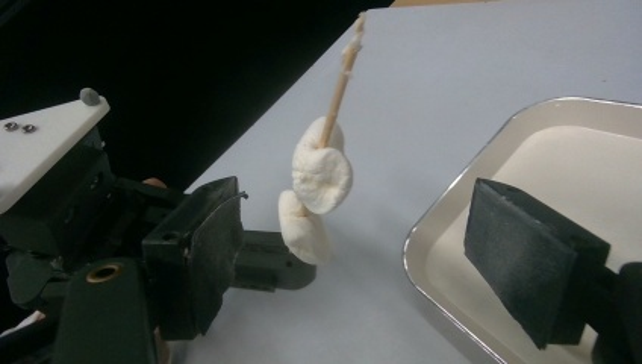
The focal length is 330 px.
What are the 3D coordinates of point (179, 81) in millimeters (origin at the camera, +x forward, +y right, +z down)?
(934, -402, -286)

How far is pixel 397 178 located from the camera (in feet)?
0.854

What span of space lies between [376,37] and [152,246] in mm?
432

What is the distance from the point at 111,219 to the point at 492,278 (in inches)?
7.26

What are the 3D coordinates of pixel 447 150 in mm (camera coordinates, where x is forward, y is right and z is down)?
(249, 96, -23)

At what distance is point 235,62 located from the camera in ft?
3.220

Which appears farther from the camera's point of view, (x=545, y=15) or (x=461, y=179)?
(x=545, y=15)

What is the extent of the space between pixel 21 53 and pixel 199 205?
1025 mm

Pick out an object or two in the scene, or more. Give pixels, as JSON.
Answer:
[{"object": "skewer", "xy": [338, 91]}]

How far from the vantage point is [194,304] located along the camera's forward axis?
6.9cm

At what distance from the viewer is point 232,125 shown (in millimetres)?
1047

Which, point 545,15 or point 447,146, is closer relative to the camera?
point 447,146

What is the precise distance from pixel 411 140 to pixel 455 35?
0.142 metres

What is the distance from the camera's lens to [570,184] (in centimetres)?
18.3

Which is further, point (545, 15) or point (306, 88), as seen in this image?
point (306, 88)

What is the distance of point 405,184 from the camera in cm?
25.2

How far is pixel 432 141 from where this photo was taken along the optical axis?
0.263 m

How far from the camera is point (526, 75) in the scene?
9.92 inches
